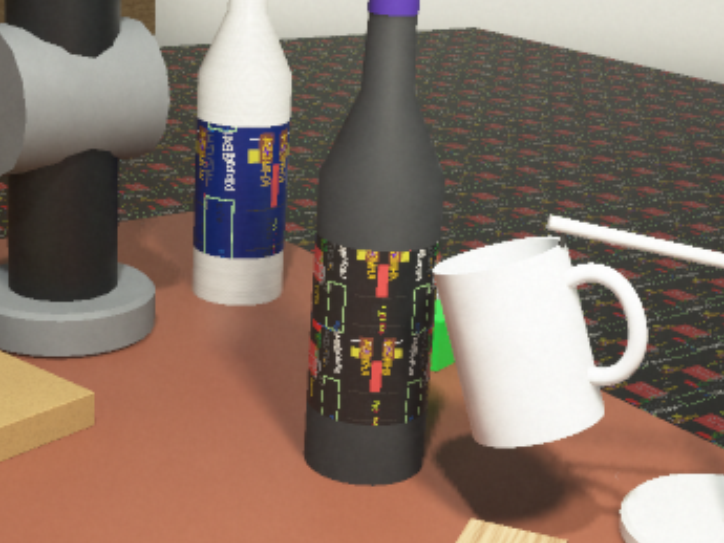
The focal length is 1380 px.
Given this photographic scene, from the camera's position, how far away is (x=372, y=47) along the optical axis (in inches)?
31.16

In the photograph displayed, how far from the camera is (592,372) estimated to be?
0.758 m

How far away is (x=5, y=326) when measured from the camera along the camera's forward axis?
3.273 feet

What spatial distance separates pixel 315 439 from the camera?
0.857 meters

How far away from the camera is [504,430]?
754 mm

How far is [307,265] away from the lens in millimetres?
1244

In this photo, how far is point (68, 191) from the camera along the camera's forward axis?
3.252 feet

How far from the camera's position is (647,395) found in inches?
108.07
